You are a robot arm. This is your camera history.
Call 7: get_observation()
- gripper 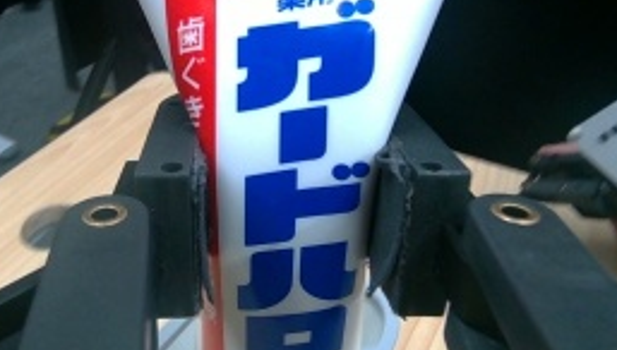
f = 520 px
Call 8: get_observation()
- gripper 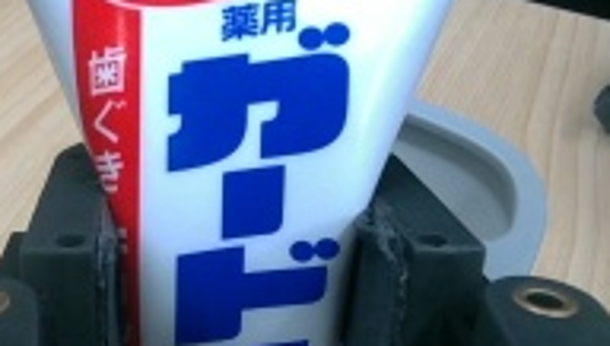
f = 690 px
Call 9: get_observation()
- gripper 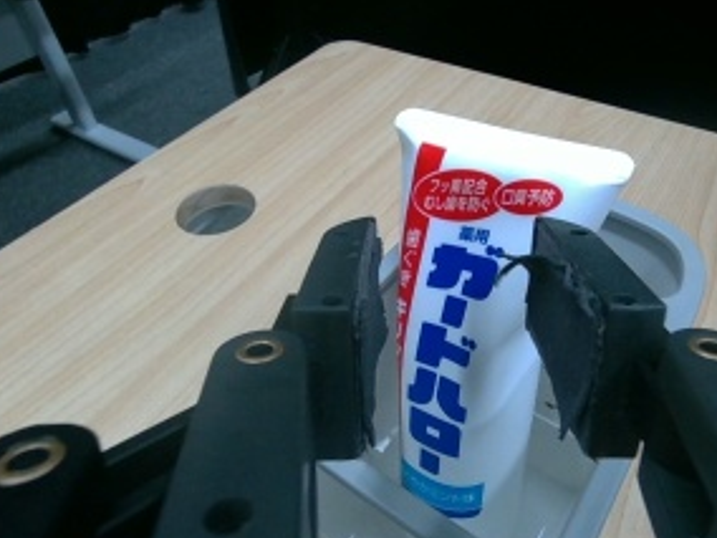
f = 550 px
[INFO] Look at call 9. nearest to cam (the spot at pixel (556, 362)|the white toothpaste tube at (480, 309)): spot at pixel (556, 362)
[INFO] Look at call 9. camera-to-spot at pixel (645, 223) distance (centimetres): 15
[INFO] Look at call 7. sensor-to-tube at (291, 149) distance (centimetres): 9
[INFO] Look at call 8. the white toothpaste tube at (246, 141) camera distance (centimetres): 8
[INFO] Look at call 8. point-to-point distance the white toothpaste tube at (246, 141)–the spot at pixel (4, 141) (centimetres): 25
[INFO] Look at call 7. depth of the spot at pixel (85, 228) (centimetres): 7
